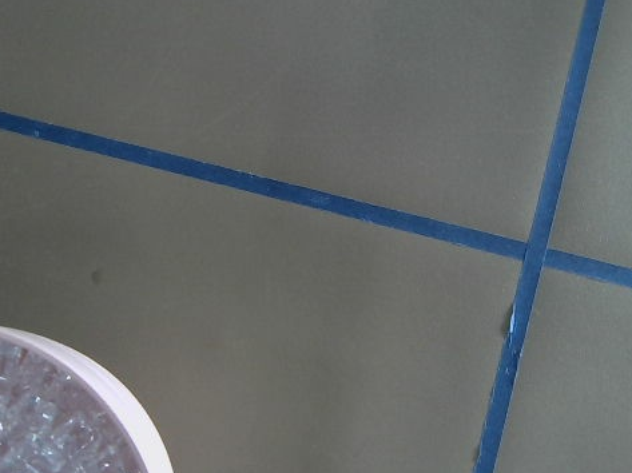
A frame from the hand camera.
Q1. How far are point (x=401, y=44) and point (x=597, y=370) from each other? Measure in centimeters. No need to be exact. Return JSON.
A1. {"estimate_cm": 21}

Q2. Give me the range from the camera to point (x=597, y=370). Measure in centimeters. No need to be exact. Return JSON.
A2. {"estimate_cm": 33}

Q3. What's the range from the camera to point (x=394, y=269)? Measure in centimeters. No need to be exact. Return JSON.
A3. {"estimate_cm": 34}

Q4. I'd like to know the distance between point (x=281, y=42) and point (x=592, y=369). Measure in centimeters. No need to be exact. Return JSON.
A4. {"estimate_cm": 25}

Q5. Estimate the camera's range to point (x=401, y=44). Measure in centimeters. No need to be exact. Return JSON.
A5. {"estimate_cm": 35}

